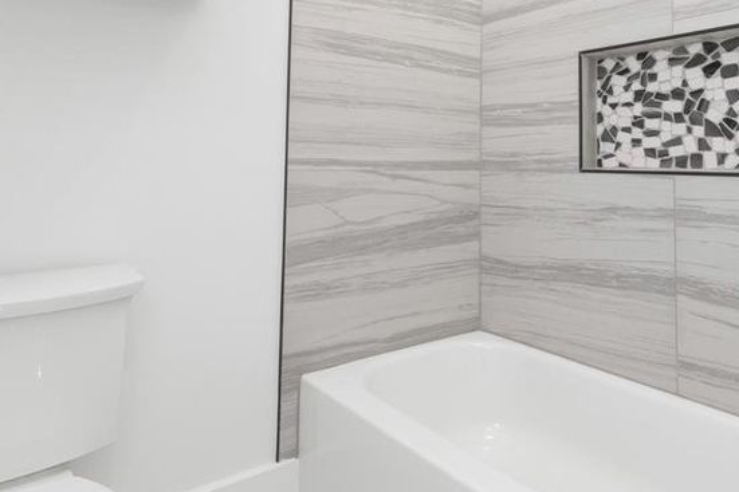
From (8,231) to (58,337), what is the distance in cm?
30

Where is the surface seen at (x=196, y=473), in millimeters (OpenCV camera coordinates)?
(-471, 624, 1666)

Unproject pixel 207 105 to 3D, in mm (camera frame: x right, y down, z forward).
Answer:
(-445, -397, 1545)

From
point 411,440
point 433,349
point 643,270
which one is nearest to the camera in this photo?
point 411,440

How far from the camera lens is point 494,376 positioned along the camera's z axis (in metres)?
2.03

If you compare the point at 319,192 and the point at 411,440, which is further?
the point at 319,192

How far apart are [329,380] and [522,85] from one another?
120cm

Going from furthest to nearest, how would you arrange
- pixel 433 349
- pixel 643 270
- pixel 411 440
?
pixel 433 349, pixel 643 270, pixel 411 440

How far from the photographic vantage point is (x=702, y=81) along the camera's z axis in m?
1.45

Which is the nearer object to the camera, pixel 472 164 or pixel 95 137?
pixel 95 137

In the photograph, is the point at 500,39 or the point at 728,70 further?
the point at 500,39

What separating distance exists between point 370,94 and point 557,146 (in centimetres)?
66

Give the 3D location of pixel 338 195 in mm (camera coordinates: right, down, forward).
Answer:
(-93, -171, 1791)

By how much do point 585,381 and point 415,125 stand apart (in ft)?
3.35

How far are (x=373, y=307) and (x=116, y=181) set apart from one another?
89 centimetres

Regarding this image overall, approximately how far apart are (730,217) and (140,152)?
61.5 inches

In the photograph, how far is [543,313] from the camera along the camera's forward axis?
193 centimetres

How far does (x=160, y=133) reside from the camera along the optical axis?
1489mm

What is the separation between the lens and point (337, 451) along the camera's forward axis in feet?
5.28

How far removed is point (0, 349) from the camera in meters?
1.18

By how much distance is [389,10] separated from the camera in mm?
1815

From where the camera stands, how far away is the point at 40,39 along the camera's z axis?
1.31m

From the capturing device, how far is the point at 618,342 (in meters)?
1.69
